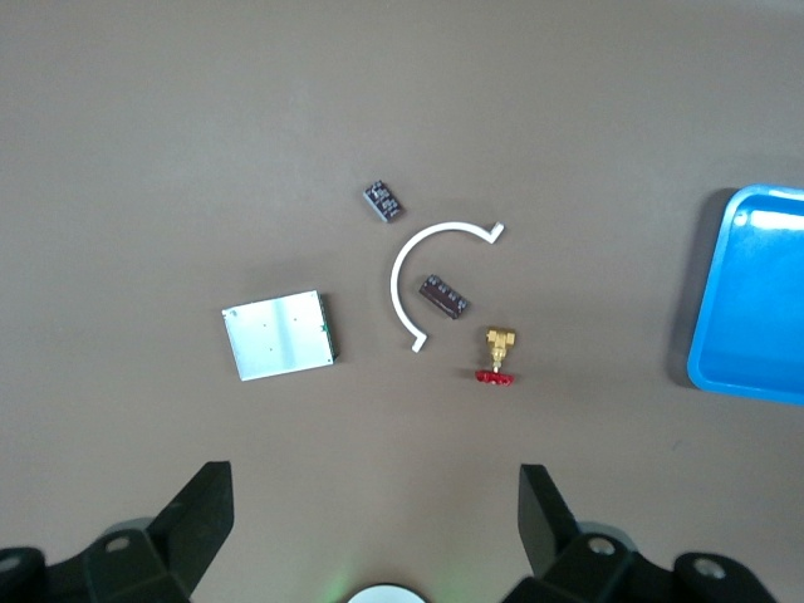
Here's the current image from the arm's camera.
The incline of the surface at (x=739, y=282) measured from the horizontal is 0°.
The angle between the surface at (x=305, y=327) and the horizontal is 0°.
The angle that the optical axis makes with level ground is 81°.
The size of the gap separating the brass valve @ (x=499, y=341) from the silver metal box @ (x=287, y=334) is 20.0 cm.
